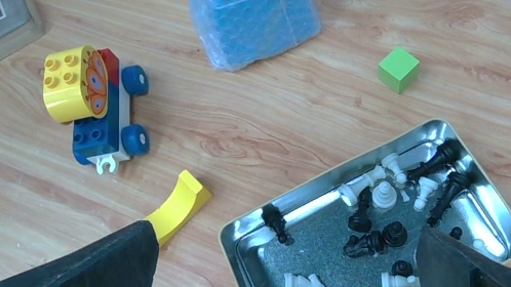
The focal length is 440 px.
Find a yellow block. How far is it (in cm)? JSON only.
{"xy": [75, 73], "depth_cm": 34.0}
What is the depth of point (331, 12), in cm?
42.7
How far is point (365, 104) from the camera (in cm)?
39.1
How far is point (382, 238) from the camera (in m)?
0.34
